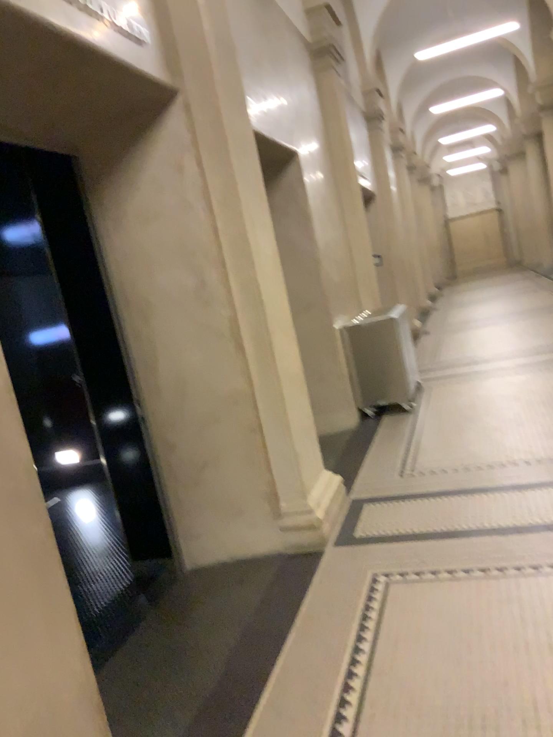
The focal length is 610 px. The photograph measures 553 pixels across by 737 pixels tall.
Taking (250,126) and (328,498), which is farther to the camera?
(250,126)

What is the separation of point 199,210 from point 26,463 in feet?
6.71

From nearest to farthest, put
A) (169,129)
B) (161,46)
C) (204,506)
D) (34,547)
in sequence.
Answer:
(34,547)
(161,46)
(169,129)
(204,506)

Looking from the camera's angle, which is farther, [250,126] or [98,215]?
[250,126]

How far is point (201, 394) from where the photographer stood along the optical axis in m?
3.61

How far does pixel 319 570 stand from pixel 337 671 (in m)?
0.88

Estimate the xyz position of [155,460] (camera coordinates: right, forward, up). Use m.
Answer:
(-0.72, 3.68, -0.60)

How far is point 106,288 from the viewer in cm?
353

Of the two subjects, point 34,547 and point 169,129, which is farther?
point 169,129

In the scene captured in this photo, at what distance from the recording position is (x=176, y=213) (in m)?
3.47

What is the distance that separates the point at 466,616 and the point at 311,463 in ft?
4.69

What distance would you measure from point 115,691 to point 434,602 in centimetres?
148

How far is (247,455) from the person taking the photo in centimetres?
366

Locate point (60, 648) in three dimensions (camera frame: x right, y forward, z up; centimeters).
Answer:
(-64, 182, -86)

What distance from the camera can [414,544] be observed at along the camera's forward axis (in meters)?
3.43

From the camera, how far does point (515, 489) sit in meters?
3.90

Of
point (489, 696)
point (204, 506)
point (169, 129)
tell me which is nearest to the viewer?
point (489, 696)

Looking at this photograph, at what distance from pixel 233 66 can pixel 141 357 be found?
1866mm

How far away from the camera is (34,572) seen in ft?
5.77

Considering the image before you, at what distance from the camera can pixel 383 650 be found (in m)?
2.56

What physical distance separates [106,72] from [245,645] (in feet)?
8.83

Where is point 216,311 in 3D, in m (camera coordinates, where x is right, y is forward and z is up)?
(-0.34, 3.55, 0.29)

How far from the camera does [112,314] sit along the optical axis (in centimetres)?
354
